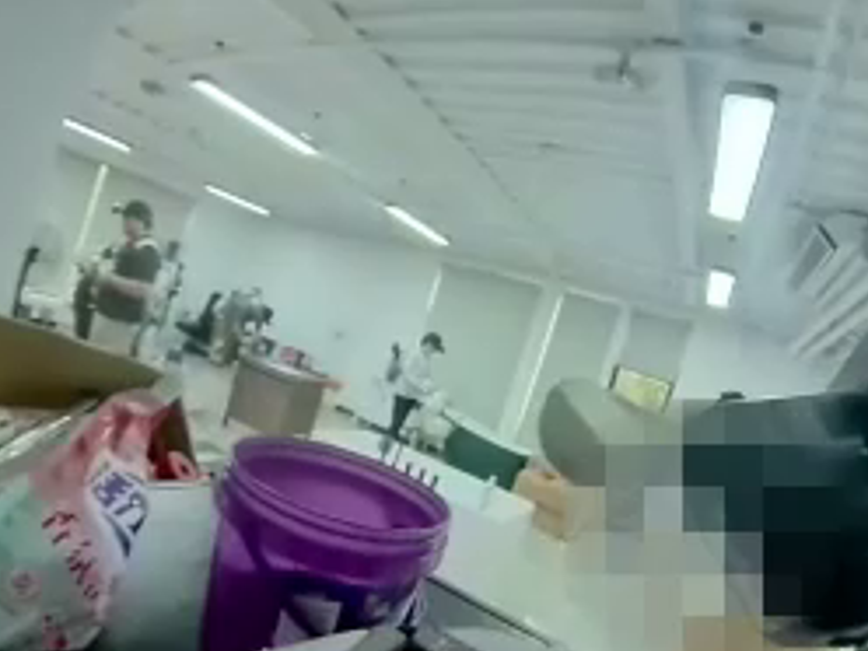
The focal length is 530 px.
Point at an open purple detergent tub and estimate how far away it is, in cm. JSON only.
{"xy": [320, 533], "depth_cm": 29.3}
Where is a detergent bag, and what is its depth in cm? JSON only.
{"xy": [40, 519], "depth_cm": 29.3}
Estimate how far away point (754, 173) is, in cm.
188.2
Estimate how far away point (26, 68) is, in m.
1.009
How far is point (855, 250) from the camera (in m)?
2.343
